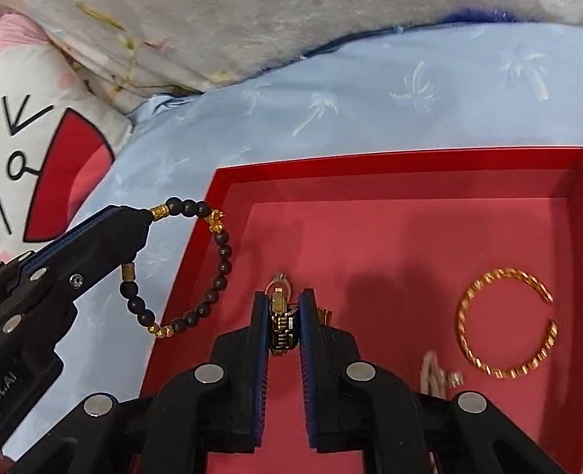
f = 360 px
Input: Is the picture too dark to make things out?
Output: No, it is lit well enough to see the objects clearly.
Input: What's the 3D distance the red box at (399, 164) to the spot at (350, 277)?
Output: 0.077 metres
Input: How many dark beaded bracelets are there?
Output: There is one dark beaded bracelet.
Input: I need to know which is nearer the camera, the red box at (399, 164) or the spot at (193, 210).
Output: the spot at (193, 210)
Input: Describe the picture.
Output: A black gripper holds a small gold-coloured item over a red tray with a gold twisted open bangle in it, while a dark beaded bracelet hangs from another black robot part at the left, with patterned fabric behind.
